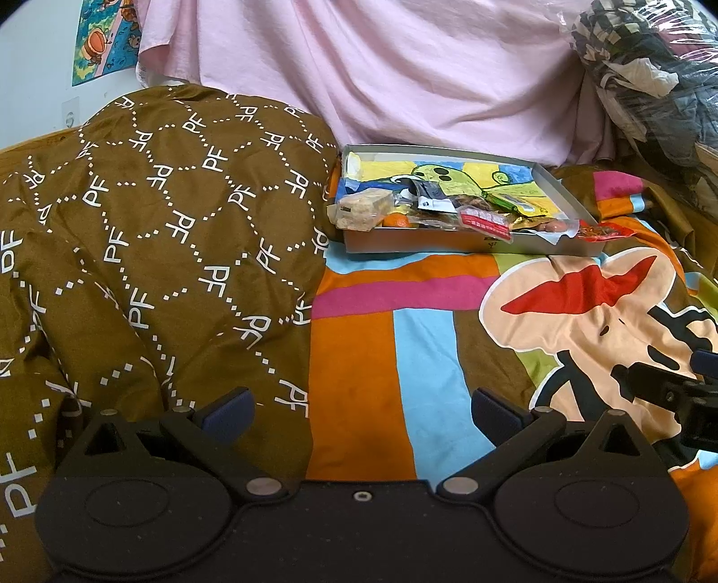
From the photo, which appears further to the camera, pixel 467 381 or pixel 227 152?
pixel 227 152

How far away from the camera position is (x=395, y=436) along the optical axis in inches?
8.93

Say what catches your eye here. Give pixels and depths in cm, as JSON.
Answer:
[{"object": "brown quilt", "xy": [157, 251], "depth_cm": 26.5}]

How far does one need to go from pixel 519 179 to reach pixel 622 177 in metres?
0.193

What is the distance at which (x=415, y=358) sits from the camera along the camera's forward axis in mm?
289

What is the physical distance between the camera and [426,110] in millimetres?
509

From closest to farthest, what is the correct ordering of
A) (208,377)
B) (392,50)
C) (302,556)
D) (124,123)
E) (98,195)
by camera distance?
(302,556) → (208,377) → (98,195) → (124,123) → (392,50)

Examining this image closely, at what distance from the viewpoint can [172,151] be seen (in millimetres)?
309

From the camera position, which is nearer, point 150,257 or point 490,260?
point 150,257

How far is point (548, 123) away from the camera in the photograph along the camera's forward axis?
540 millimetres

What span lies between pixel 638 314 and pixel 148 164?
59.6 centimetres

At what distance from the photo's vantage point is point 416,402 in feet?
0.844

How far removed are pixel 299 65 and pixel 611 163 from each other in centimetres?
65.4

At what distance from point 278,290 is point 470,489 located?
0.262 m

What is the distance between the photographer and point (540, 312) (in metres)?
0.334

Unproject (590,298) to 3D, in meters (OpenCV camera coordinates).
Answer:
(0.272, -0.015, 0.336)

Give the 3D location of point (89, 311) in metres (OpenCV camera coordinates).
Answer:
(-0.176, 0.000, 0.164)

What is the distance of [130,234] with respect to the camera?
253mm
